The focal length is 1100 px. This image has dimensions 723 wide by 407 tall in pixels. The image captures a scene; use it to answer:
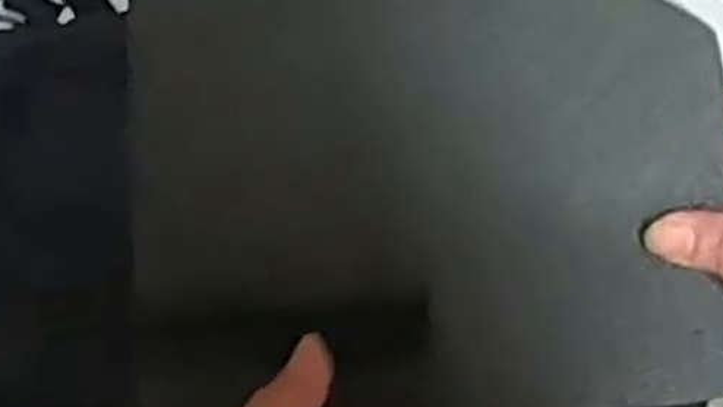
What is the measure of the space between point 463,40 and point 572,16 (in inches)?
1.54

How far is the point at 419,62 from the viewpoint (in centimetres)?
40.7

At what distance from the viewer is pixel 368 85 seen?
16.12 inches

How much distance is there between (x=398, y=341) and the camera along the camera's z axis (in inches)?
15.78

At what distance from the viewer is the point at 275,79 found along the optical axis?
0.413 meters

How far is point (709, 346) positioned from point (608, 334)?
1.33 inches

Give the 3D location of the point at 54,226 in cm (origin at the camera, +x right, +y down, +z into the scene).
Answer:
(-13.8, 1.0, 48.4)

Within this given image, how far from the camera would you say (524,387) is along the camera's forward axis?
398mm

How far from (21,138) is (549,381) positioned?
0.256 meters

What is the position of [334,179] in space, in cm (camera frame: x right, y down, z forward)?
(-1.0, -0.9, 41.0)

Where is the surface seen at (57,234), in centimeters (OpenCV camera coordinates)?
(-13.6, 1.4, 48.3)

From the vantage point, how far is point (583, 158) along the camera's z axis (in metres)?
0.409

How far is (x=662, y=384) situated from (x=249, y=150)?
168 mm

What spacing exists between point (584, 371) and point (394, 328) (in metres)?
0.067

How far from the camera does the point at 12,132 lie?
493 mm

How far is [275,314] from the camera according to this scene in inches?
15.93

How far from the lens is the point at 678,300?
15.89 inches

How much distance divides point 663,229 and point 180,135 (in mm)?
176
